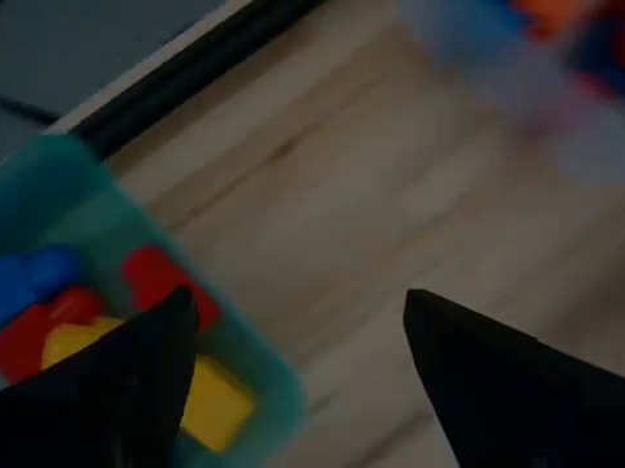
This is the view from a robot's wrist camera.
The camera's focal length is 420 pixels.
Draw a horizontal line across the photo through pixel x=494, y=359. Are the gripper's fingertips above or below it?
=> Above
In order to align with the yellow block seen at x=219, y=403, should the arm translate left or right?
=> Left
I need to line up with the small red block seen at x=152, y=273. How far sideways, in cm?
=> 7.4 centimetres left
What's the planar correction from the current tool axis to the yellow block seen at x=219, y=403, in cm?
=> 3.6 centimetres left; 9.6 centimetres down
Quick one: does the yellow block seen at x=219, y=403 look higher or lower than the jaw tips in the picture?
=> Lower
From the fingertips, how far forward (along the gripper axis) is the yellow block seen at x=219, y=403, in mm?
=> 74 millimetres
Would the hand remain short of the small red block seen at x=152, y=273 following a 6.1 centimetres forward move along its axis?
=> Yes
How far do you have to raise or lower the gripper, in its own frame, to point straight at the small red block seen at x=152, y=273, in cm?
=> 4.2 centimetres down
